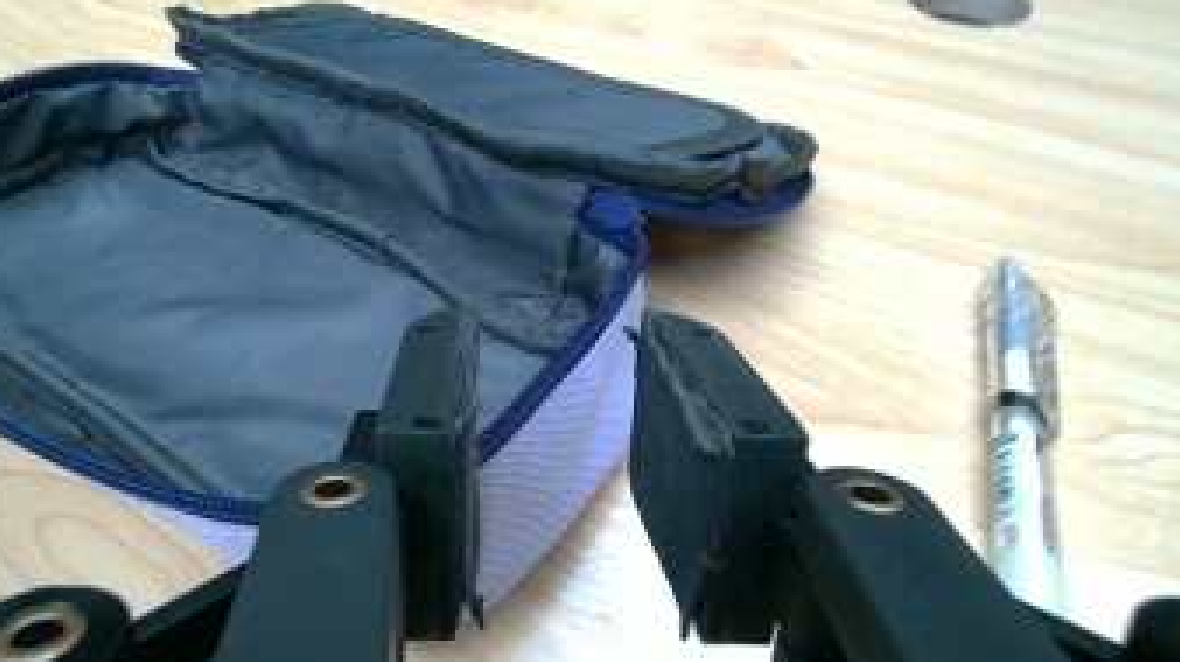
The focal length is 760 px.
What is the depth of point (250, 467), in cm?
16.9
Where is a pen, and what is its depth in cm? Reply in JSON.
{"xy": [1020, 306], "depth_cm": 19.6}
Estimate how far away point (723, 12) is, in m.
0.332
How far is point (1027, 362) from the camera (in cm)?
18.3
